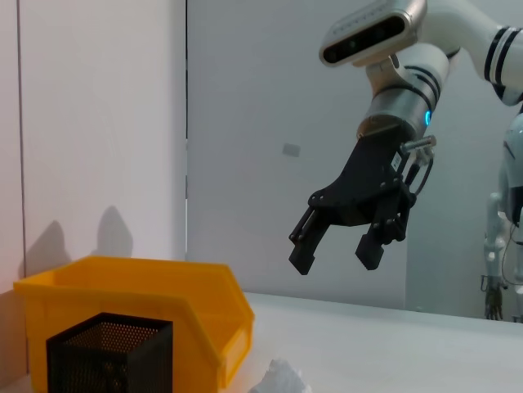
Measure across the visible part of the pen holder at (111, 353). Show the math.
Physical span ≈ 9.7 cm
Edges: (46, 353), (172, 353)
Span in the image = 172 - 46 = 126 px
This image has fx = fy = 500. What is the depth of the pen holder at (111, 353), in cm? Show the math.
Distance from the camera = focal length · physical span / span in the image = 500 · 9.7 / 126 = 38.5 cm
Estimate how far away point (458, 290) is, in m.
2.603
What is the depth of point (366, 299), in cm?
88.4
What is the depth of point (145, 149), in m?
0.806
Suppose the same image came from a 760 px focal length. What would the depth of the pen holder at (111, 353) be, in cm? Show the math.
Distance from the camera = focal length · physical span / span in the image = 760 · 9.7 / 126 = 58.5 cm
